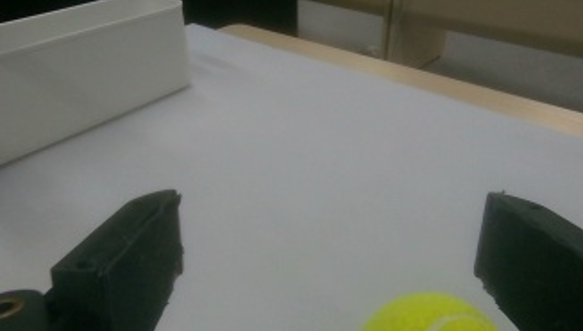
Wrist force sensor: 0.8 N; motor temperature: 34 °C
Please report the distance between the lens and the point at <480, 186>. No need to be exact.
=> Depth: 32 centimeters.
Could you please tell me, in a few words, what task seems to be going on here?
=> Probably picking up a tennis ball
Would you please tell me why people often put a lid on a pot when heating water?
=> A lid keeps heat and steam in, so the water boils sooner and uses less energy.
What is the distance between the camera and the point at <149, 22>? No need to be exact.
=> Close to 40 centimeters.
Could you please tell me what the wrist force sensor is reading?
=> 0.8 N
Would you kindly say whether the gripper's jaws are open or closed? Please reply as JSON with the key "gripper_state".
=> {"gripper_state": "open"}
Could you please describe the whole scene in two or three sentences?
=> Two dark gripper jaws reach in from the left and right over a pale tabletop, with part of a bright yellow ball between them at the bottom edge. A white box-like container stands at the upper left. Beyond the table's light wood edge, there are some tan furniture parts and a dark area in the background.
